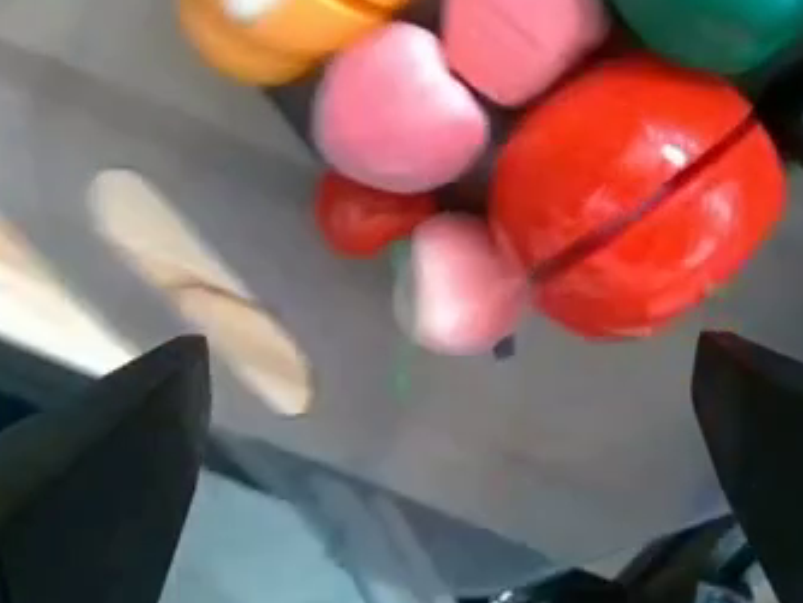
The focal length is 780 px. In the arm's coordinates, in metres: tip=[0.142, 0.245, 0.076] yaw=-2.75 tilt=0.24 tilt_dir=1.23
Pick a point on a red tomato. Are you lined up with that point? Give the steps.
Red tomato: pixel (638, 193)
Where the gripper would land: (488, 166)
Offset right in the picture ~ 0.026 m
Offset up in the picture ~ 0.009 m (as if seen from straight overhead; perspective puts the point's pixel below the landing spot)
Picture right, in the arm's axes = (cos(yaw), sin(yaw)) = (cos(-2.75), sin(-2.75)) = (-0.924, -0.382)
Picture up, in the arm's axes = (-sin(yaw), cos(yaw)) = (0.382, -0.924)
Move = offset right * picture right + offset up * picture up = 0.026 * (-0.924, -0.382) + 0.009 * (0.382, -0.924) = (-0.021, -0.018) m
New position = tip + move = (0.142, 0.245) + (-0.021, -0.018) = (0.121, 0.227) m
Length of the move = sqrt((-0.021)**2 + (-0.018)**2) = 0.028 m
Lined up (within 0.02 m)? 0.028 >= 0.02, so no
